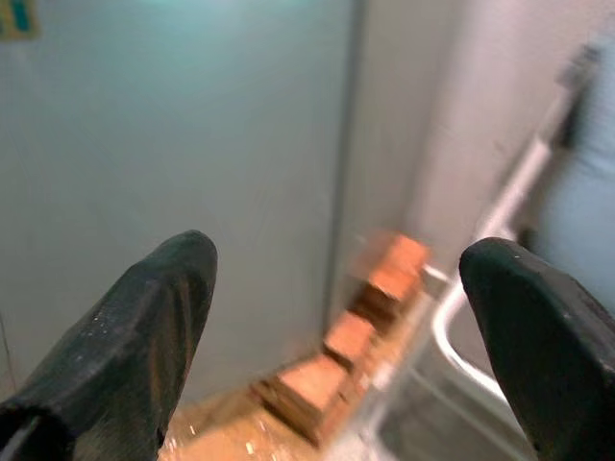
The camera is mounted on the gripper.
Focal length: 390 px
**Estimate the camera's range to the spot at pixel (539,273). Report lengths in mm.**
74 mm.

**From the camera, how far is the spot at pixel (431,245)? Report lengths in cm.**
100.3 cm.

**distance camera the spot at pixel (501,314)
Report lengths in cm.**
8.3 cm.

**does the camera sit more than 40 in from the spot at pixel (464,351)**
Nope.

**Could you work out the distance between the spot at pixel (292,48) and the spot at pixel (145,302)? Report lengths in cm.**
33.6 cm.

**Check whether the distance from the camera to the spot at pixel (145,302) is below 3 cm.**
Nope.

